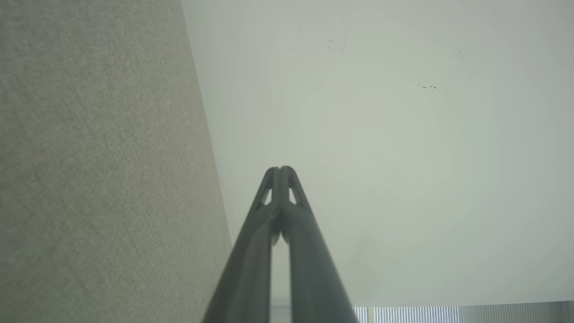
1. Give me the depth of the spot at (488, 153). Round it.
Estimated at 25 inches.
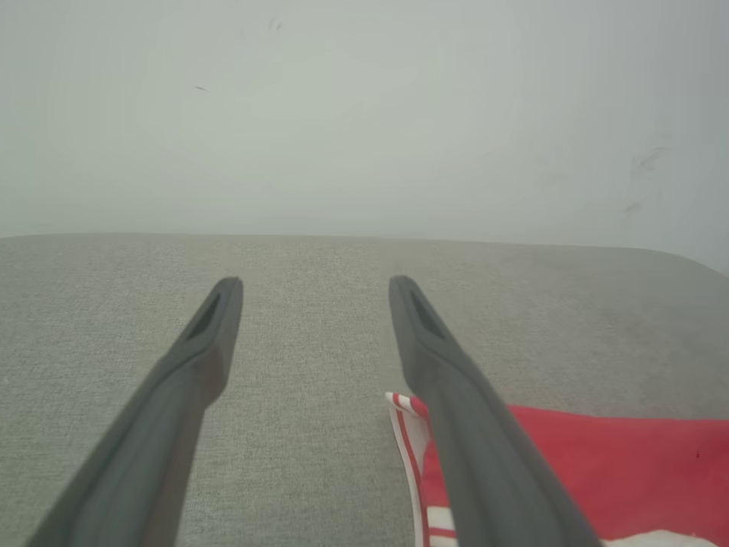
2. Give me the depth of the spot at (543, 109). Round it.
Estimated at 26 inches.
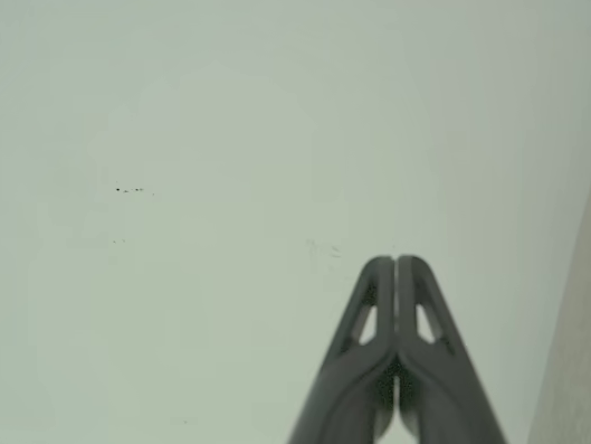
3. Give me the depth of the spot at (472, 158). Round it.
Estimated at 24 inches.
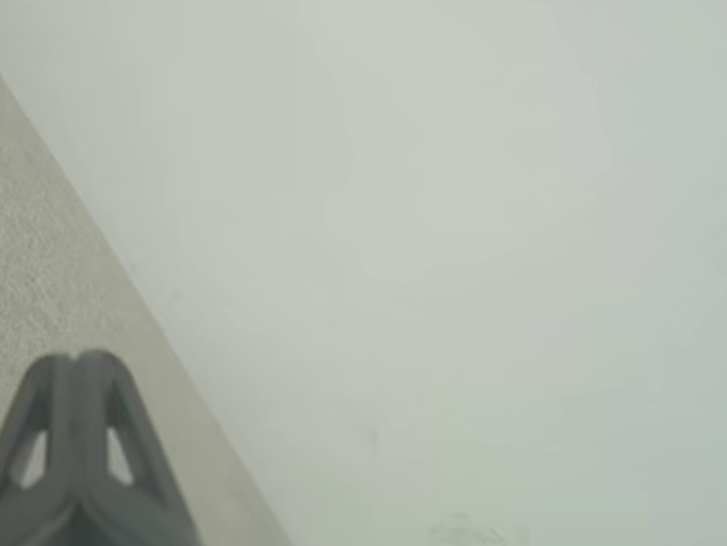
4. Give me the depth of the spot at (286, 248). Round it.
Estimated at 28 inches.
